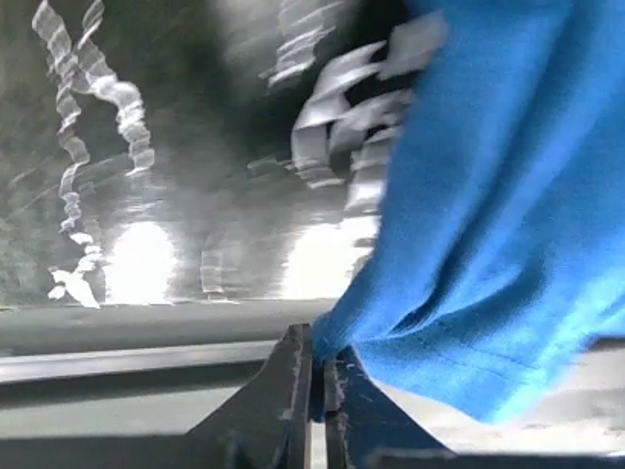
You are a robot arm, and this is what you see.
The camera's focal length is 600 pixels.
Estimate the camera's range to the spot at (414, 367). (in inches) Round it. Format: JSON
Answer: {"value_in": 7}
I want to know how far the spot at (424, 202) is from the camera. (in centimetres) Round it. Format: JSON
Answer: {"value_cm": 15}
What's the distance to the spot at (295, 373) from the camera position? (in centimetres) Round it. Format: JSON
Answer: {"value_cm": 11}
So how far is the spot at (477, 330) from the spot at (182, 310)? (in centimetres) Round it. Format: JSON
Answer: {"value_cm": 9}
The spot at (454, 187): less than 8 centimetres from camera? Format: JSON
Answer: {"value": false}
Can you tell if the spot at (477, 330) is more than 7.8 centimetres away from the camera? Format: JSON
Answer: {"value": true}
